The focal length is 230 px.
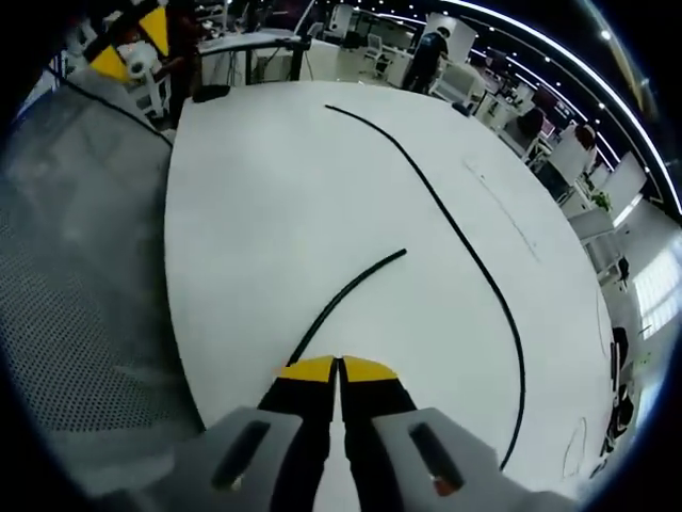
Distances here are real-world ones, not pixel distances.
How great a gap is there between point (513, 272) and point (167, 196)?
1.704 feet

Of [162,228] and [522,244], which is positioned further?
[522,244]

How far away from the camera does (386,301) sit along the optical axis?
215 mm

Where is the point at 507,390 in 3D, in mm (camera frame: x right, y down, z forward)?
(208, 166, 183)

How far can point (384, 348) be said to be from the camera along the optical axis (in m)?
0.190

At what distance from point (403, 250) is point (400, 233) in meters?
0.028

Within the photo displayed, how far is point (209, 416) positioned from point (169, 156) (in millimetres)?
382

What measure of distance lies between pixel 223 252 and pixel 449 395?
0.885 feet

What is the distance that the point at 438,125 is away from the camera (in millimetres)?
528

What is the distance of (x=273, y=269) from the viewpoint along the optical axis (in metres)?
0.207

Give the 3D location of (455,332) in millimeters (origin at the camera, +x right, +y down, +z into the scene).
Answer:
(125, 81, 212)

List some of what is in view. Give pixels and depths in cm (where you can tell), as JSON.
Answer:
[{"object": "white table", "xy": [265, 193], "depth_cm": 25.2}, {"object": "black cable", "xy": [352, 285]}]

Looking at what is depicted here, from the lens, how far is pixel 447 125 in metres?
0.556

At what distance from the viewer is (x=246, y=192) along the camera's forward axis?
247 millimetres

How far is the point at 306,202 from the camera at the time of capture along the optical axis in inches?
10.14

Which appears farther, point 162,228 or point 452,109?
point 452,109

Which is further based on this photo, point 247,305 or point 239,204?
point 239,204

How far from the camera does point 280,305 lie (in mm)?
191
